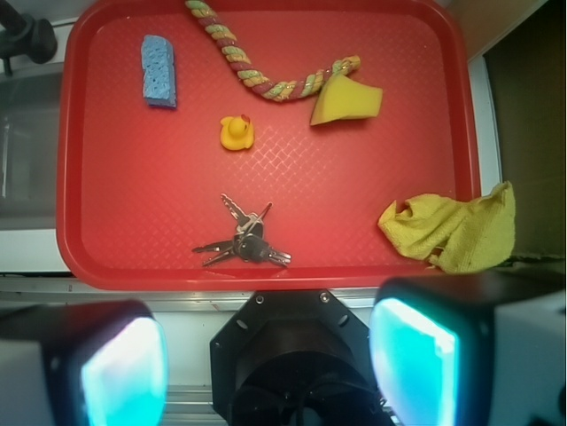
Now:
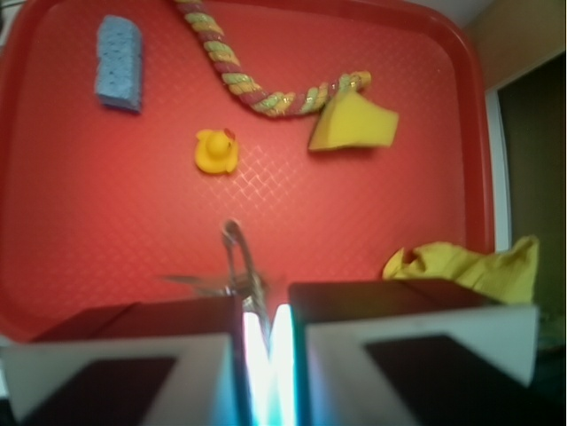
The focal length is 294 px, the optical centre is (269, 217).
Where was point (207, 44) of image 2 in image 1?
[224, 49]
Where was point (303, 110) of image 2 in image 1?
[303, 94]
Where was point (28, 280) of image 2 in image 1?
[103, 240]
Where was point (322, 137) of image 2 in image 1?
[319, 114]
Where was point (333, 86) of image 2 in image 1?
[327, 71]
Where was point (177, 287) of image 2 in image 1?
[214, 240]
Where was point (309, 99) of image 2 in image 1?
[308, 85]
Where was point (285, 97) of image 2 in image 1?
[288, 85]
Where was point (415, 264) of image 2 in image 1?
[405, 212]
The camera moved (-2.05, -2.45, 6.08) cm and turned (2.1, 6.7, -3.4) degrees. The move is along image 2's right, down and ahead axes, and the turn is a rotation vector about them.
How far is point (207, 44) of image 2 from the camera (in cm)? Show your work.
Match in image 1: (224, 49)
Lens distortion: small
Without the rotation = (224, 49) rotated by (-2.1, -6.7, 3.4) degrees = (199, 56)
Shift in y = 56 - 44 = 12 px
Pixels from centre = 56 - 217 = -161 px
Depth = (focal length * move down - pixels from centre * move ahead) / shift = (294 * (-2.45) - (-161) * 6.08) / 12 = (-720.3 - (-978.88)) / 12 = 258.58 / 12 = 21.5 cm
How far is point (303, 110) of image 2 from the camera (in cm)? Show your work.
Match in image 1: (303, 94)
Lens distortion: small
Without the rotation = (303, 94) rotated by (-2.1, -6.7, 3.4) degrees = (275, 109)
Shift in x = 275 - 303 = -28 px
Pixels from centre = 275 - 269 = 6 px
Depth = (focal length * move right - pixels from centre * move ahead) / shift = (294 * (-2.05) - 6 * 6.08) / (-28) = (-602.7 - 36.48) / (-28) = -639.18 / (-28) = 22.8 cm
